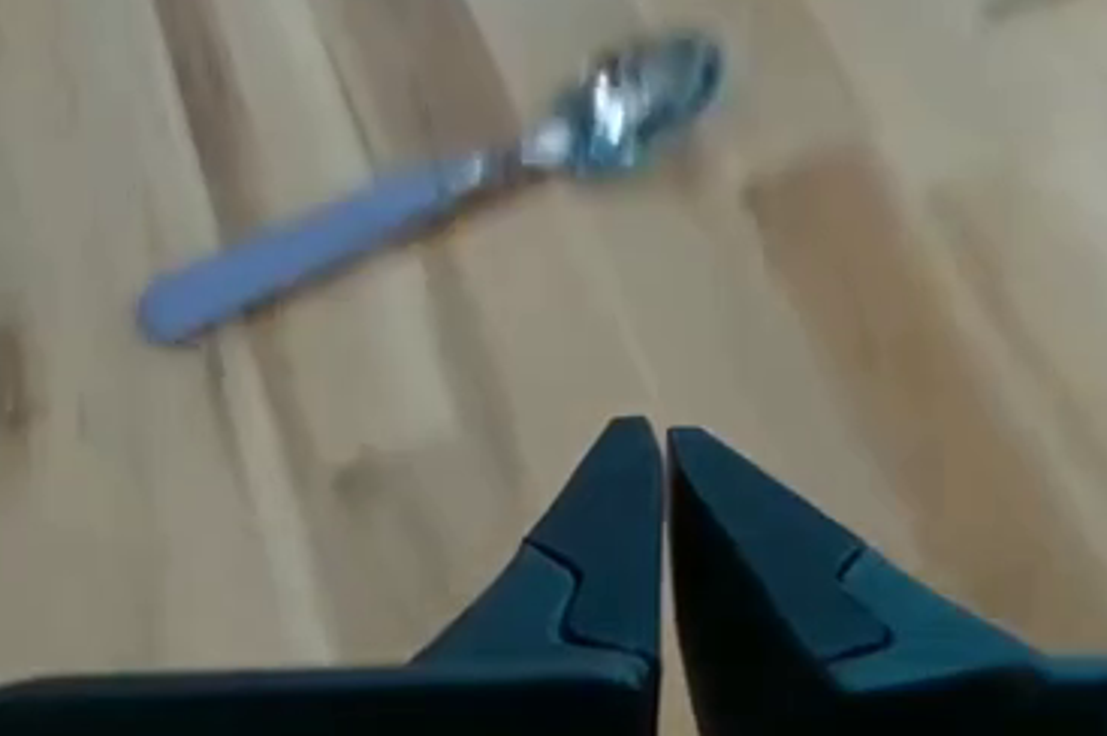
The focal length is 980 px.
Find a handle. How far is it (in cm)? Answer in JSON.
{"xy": [306, 248], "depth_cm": 25.5}
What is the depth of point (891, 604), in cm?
6.5
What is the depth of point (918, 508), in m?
0.223
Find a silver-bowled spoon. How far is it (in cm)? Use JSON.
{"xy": [640, 95], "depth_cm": 26.2}
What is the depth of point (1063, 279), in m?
0.240
